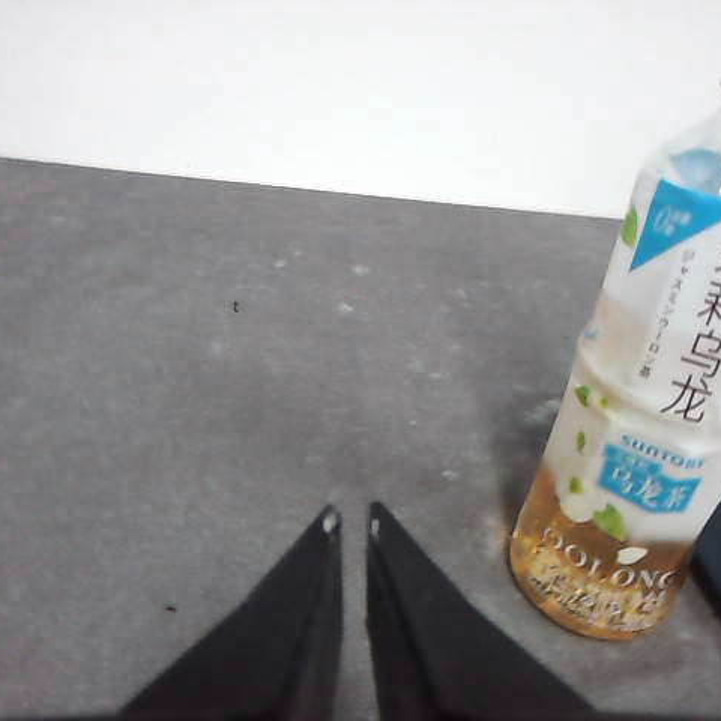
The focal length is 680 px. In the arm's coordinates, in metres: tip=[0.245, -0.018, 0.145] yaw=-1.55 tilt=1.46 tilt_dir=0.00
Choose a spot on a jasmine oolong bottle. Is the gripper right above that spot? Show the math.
Jasmine oolong bottle: at (682, 346)
Going straight down, the gripper lands: below the picture
Offset right in the picture ≈ 0.096 m
Offset up in the picture ≈ 0.086 m
Picture right, in the arm's axes = (cos(yaw), sin(yaw)) = (cos(-1.55), sin(-1.55)) = (0.021, -1.000)
Picture up, in the arm's axes = (-sin(yaw), cos(yaw)) = (1.000, 0.021)
Move = offset right × picture right + offset up × picture up = 0.096 × (0.021, -1.000) + 0.086 × (1.000, 0.021) = (0.088, -0.094) m
Goal = tip + move = (0.245, -0.018) + (0.088, -0.094) = (0.333, -0.112) m
Distance to move = √(0.088² + (-0.094)²) = 0.129 m
Lined up (within 0.02 m)? 0.129 ≥ 0.02, so no
